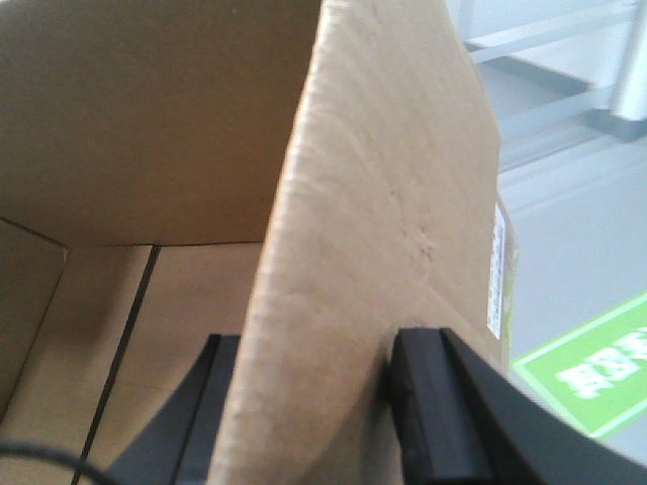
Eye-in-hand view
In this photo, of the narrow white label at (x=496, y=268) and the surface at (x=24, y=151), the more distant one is the surface at (x=24, y=151).
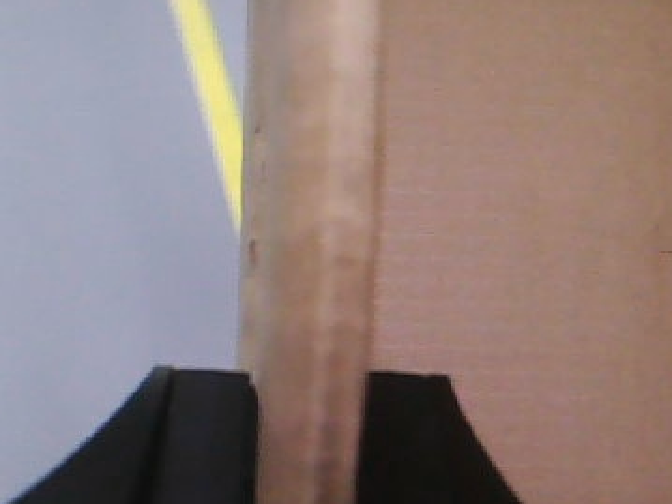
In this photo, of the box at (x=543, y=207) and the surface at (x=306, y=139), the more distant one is the box at (x=543, y=207).
